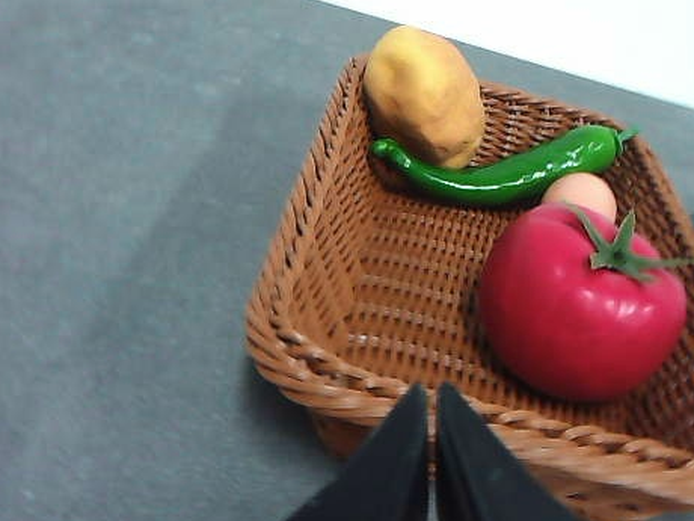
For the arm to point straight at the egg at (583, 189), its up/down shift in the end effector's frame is 4 centimeters down.
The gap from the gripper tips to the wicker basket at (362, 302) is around 19 centimeters.
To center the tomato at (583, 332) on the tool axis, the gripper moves 6 centimeters to the right and 5 centimeters down.
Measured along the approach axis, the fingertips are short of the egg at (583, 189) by 26 centimeters.
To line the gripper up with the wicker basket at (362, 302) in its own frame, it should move 3 centimeters to the left and 7 centimeters down.
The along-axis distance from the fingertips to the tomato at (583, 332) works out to 13 centimeters.
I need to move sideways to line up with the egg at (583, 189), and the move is 8 centimeters to the right.
